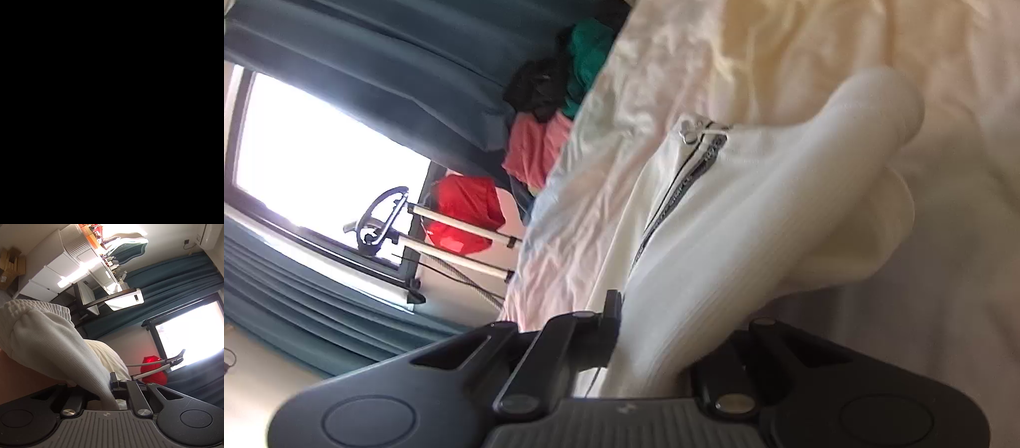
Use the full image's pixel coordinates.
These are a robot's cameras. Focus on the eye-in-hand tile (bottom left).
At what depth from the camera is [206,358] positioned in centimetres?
140.8

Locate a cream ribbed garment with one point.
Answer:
[50,344]

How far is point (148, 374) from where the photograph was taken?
46.77 inches

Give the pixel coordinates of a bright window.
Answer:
(192, 336)

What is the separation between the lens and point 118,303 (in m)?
1.290

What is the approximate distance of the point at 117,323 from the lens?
1808 mm

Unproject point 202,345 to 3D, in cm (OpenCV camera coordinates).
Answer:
(134.9, 11.2, 157.2)

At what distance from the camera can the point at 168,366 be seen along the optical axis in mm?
1134

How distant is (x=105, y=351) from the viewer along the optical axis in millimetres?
609

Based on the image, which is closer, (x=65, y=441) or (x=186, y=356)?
(x=65, y=441)

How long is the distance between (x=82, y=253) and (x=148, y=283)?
1.233 m

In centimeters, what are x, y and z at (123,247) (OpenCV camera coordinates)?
(15.1, -108.4, 129.9)

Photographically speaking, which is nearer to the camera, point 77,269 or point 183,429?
point 183,429

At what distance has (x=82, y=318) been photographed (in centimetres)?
183.0

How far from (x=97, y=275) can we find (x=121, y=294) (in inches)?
11.13

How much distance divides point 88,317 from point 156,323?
0.993m

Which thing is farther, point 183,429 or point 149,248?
point 149,248

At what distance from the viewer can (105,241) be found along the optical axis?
915mm

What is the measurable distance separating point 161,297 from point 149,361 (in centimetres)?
91.5
